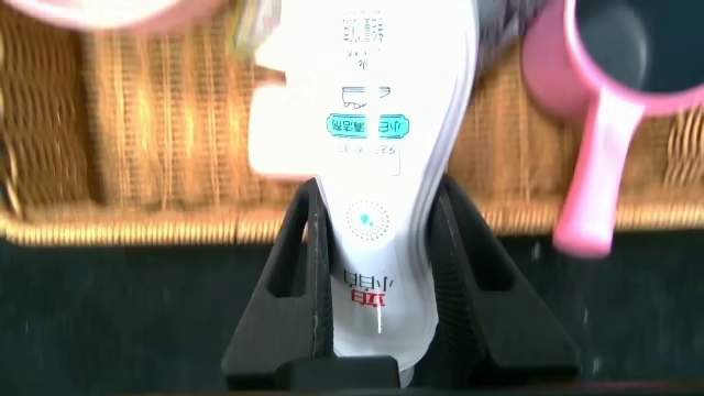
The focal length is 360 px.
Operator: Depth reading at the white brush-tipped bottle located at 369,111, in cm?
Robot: 8.6 centimeters.
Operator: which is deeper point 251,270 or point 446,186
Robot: Point 251,270.
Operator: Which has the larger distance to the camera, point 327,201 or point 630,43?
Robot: Point 630,43.
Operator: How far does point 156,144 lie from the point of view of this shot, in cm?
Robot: 22.7 centimeters.
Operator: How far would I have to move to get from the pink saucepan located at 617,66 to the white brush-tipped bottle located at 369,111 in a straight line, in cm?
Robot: 21.2 centimeters.
